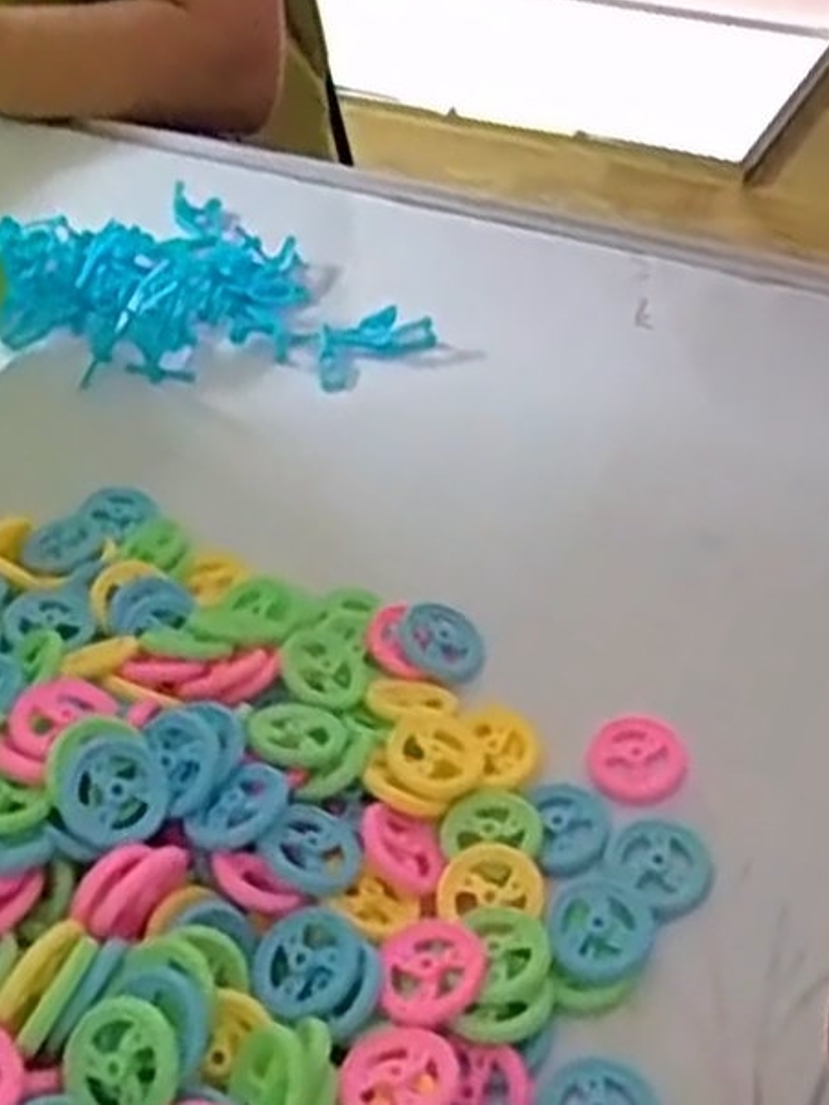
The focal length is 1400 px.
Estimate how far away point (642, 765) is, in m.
0.426
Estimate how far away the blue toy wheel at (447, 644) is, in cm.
46.8
